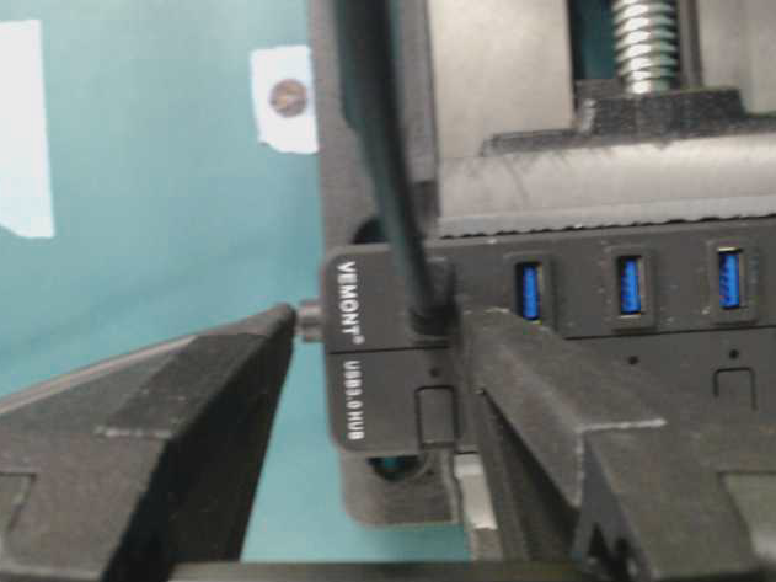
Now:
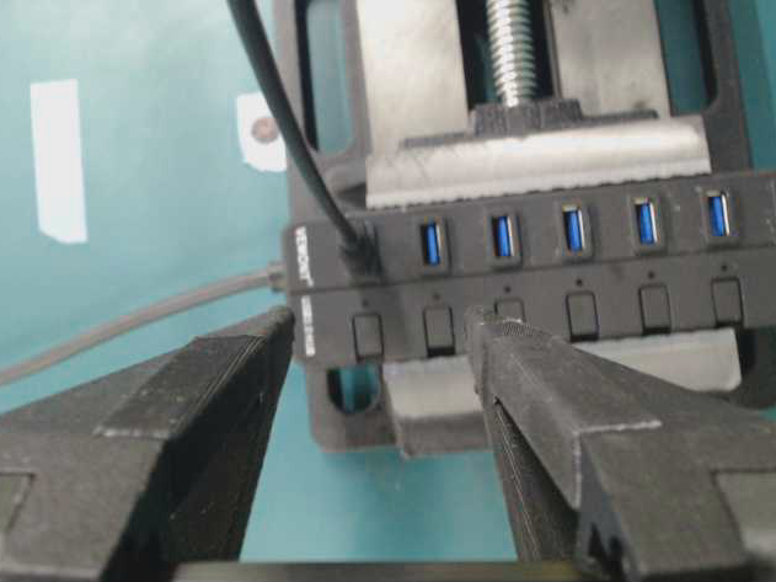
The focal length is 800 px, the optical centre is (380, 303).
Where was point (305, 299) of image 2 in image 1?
[351, 362]
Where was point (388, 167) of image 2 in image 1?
[470, 178]
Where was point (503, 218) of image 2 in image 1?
[633, 259]
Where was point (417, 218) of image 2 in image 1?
[512, 254]
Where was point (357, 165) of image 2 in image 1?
[414, 158]
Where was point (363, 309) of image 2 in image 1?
[431, 379]
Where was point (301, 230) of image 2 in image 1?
[348, 265]
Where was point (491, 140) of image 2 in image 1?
[617, 145]
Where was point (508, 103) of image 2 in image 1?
[636, 89]
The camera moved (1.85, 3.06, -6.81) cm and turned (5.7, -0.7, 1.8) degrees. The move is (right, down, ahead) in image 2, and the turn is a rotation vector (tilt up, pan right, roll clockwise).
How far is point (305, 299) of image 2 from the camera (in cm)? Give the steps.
In image 1: (351, 362)
Lens distortion: small
Without the rotation = (351, 362) rotated by (-5.7, 0.7, -1.8) degrees = (364, 444)
Parallax in y = 444 - 299 = 145 px
Pixels from centre = 444 - 303 = 141 px
Depth = (focal length * move down - pixels from centre * move ahead) / parallax = (800 * 3.06 - 141 * (-6.81)) / 145 = (2448 - (-960.21)) / 145 = 3408.21 / 145 = 23.5 cm
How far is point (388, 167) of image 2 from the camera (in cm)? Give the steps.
In image 1: (470, 178)
Lens distortion: small
Without the rotation = (470, 178) rotated by (-5.7, 0.7, -1.8) degrees = (476, 256)
Parallax in y = 256 - 167 = 89 px
Pixels from centre = 256 - 303 = -47 px
Depth = (focal length * move down - pixels from centre * move ahead) / parallax = (800 * 3.06 - (-47) * (-6.81)) / 89 = (2448 - 320.07) / 89 = 2127.93 / 89 = 23.9 cm
